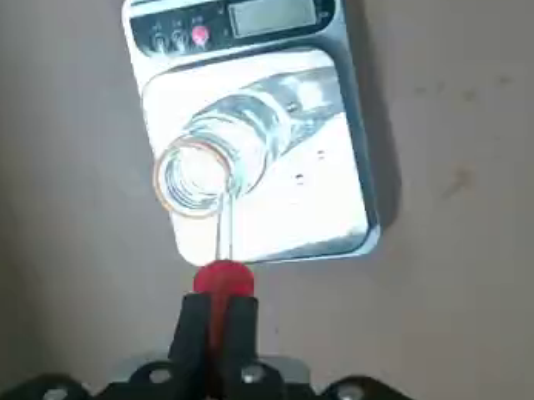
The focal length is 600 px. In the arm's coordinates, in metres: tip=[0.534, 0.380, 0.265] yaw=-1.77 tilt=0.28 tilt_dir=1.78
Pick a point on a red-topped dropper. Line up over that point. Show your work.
Red-topped dropper: pixel (219, 282)
Spot straight below the gripper: (336, 121)
Error right in the image ≈ -0.004 m
Error up in the image ≈ 0.008 m (measured in the arm's xy plane; from this camera angle, the point appears below the landing spot)
Image right, in the arm's axes = (cos(yaw), sin(yaw)) = (cos(-1.77), sin(-1.77)) = (-0.198, -0.980)
Image up, in the arm's axes = (-sin(yaw), cos(yaw)) = (0.980, -0.198)
Move = error right × image right + error up × image up = -0.004 × (-0.198, -0.980) + 0.008 × (0.980, -0.198) = (0.009, 0.002) m
Goal = tip + move = (0.534, 0.380) + (0.009, 0.002) = (0.543, 0.382) m
Distance to move = √(0.009² + 0.002²) = 0.009 m
Lined up to begin with (within 0.02 m)? 0.009 < 0.02, so yes
